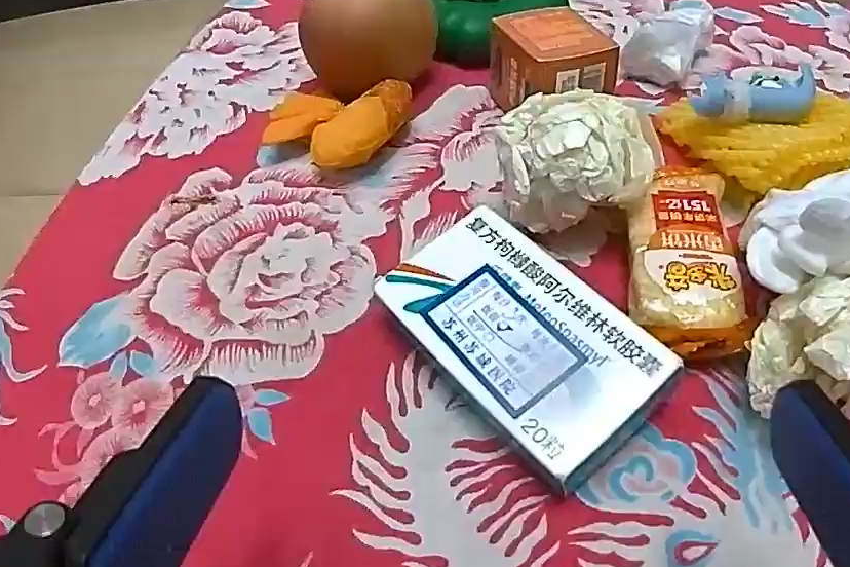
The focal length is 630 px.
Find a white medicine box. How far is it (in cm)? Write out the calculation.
Position in the image: (527, 344)
Edges: (465, 396), (585, 282)
Apparent size = sqrt((585 - 465)^2 + (396 - 282)^2) = 166 px
True size: about 5.0 cm
Depth = focal length * true size / apparent size = 630 * 5.0 / 166 = 19.0 cm
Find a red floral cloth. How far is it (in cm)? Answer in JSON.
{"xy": [273, 262], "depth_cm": 22.9}
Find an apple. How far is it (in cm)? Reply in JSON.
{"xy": [368, 31], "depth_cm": 28.2}
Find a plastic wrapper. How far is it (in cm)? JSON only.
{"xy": [668, 41], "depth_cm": 33.3}
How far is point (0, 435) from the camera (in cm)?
15.4
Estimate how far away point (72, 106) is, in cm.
129.2
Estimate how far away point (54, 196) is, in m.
1.053
